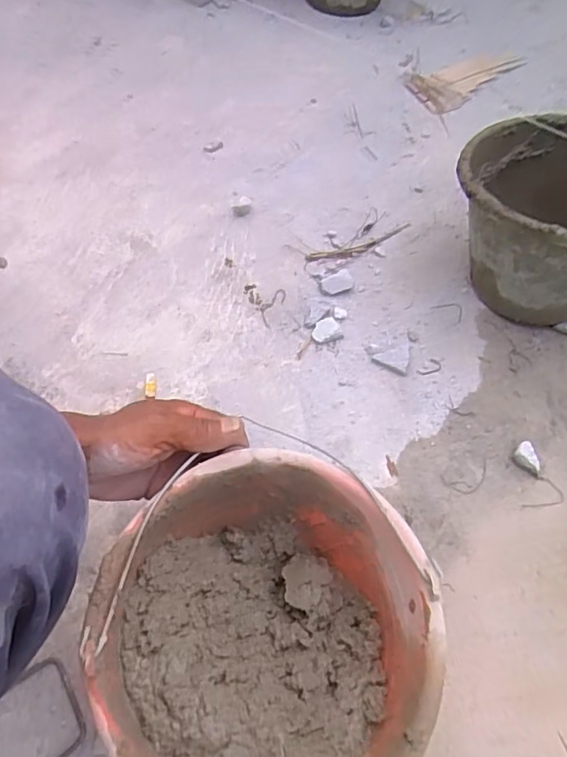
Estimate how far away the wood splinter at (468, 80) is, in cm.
100.8
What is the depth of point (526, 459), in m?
0.596
